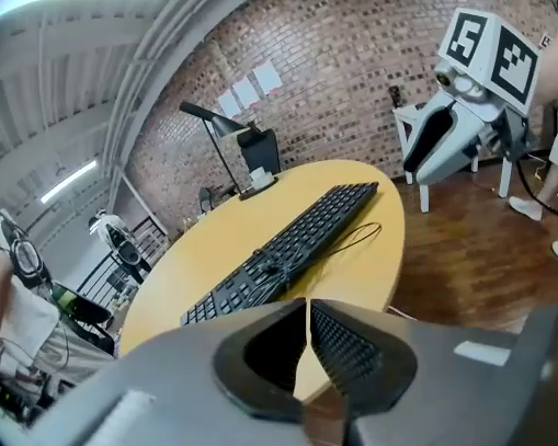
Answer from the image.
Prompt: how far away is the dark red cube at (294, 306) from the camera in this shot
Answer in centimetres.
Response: This image doesn't seem to have a dark red cube in it.

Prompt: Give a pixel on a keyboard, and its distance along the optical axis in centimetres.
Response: (284, 249), 27.1cm

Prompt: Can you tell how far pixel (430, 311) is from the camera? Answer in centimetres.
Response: 60.5cm

